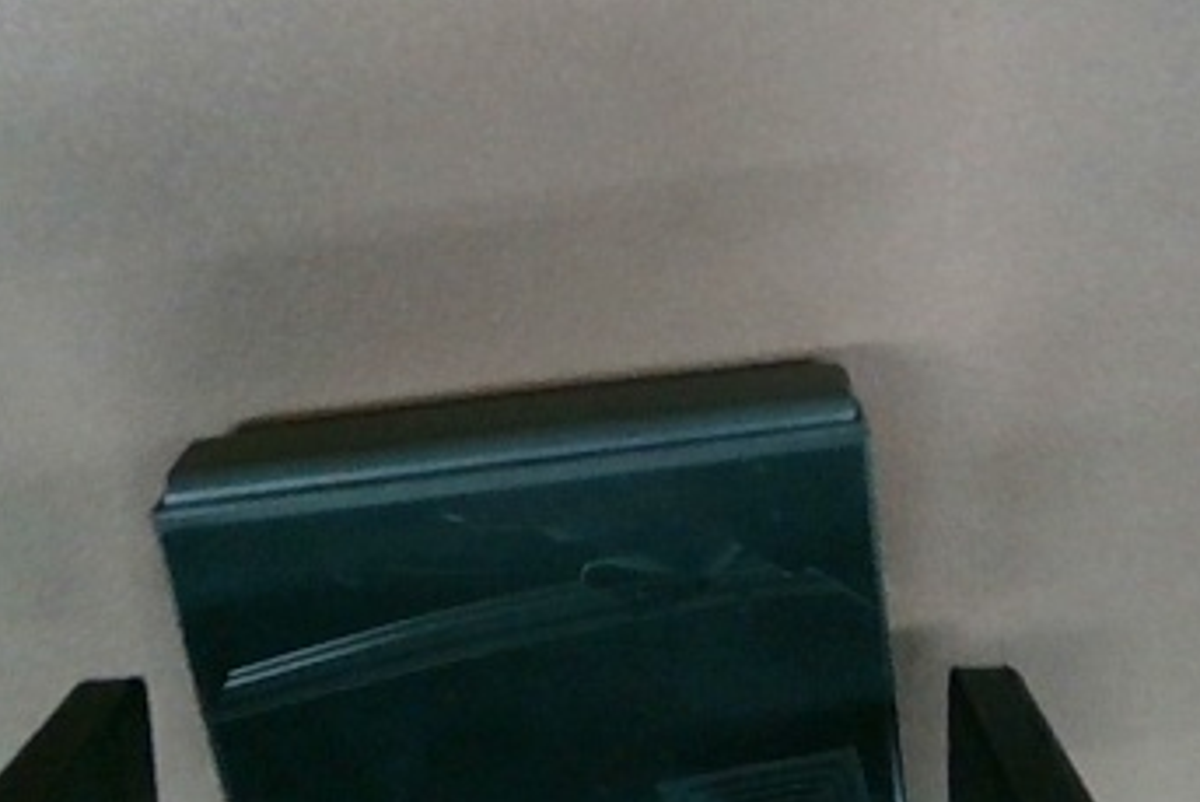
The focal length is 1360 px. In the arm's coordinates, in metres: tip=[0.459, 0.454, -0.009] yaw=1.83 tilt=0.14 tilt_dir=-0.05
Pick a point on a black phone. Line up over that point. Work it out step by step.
Black phone: at (544, 726)
Going straight down, the gripper lands at: (552, 698)
Gap right in the image ≈ 0.003 m
Gap up in the image ≈ 0.014 m (measured in the arm's xy plane; from this camera angle, the point appears below the landing spot)
Image right, in the arm's axes = (cos(yaw), sin(yaw)) = (cos(1.83), sin(1.83)) = (-0.256, 0.967)
Image up, in the arm's axes = (-sin(yaw), cos(yaw)) = (-0.967, -0.256)
Move = gap right × image right + gap up × image up = 0.003 × (-0.256, 0.967) + 0.014 × (-0.967, -0.256) = (-0.014, -0.001) m
Target = tip + move = (0.459, 0.454) + (-0.014, -0.001) = (0.445, 0.453) m
Length of the move = √((-0.014)² + (-0.001)²) = 0.014 m
Lined up before the move (within 0.02 m)? 0.014 < 0.02, so yes
